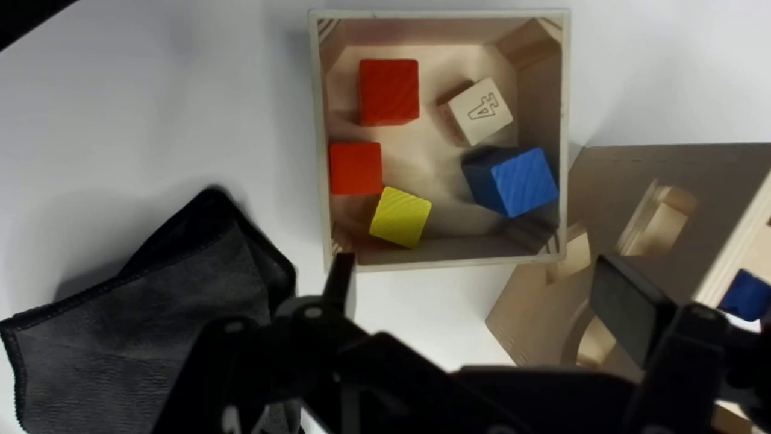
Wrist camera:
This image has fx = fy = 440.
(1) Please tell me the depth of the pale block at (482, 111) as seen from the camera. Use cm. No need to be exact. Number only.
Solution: 26
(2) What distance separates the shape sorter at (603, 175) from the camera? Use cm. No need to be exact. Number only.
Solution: 26
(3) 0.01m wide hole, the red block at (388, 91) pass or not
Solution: No
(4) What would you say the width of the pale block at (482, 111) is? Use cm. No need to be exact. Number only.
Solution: 3
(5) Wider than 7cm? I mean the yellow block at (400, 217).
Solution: No
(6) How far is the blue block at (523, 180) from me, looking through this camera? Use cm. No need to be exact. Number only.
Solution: 24
